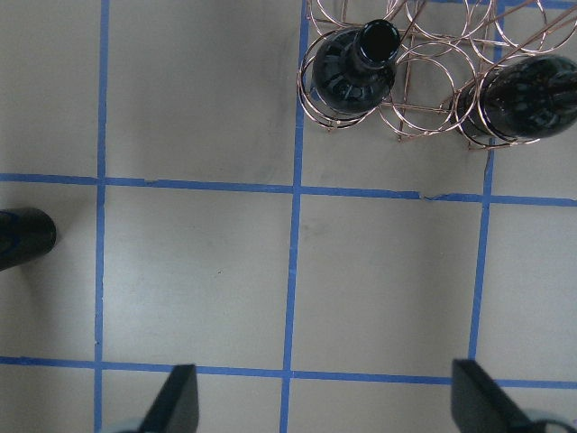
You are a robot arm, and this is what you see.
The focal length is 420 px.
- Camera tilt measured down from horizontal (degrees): 85
